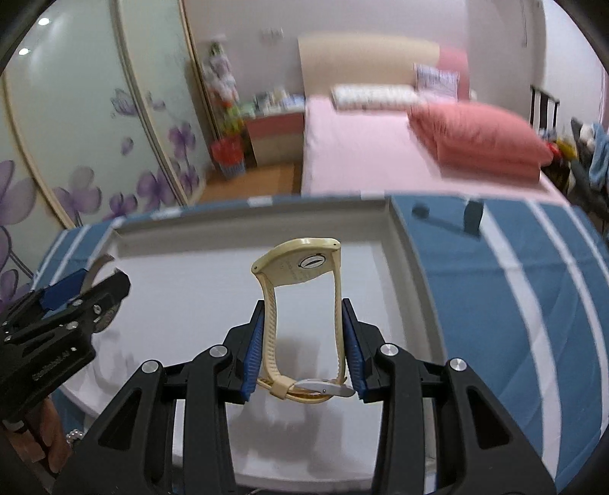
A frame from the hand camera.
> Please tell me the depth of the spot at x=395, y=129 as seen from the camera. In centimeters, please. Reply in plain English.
The spot at x=395, y=129 has a depth from the camera of 111.2 cm.
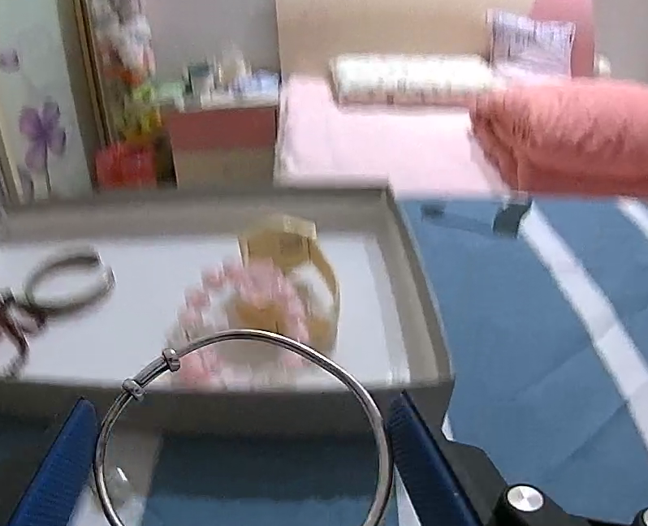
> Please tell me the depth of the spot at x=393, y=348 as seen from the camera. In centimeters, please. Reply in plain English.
The spot at x=393, y=348 has a depth from the camera of 26.3 cm.
